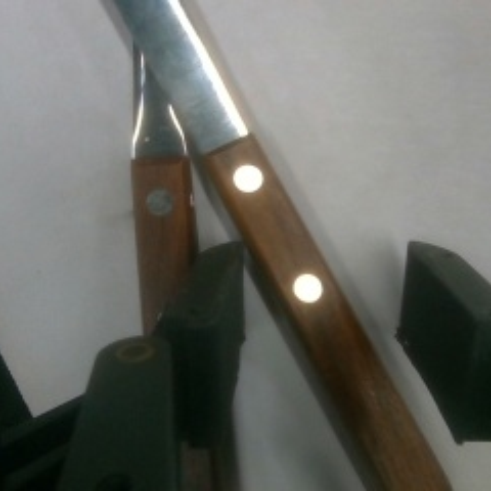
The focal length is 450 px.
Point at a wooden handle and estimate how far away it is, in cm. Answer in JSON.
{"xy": [397, 459], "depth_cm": 10.1}
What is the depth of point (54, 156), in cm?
10.9
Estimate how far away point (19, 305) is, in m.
0.11
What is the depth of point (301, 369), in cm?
11.3
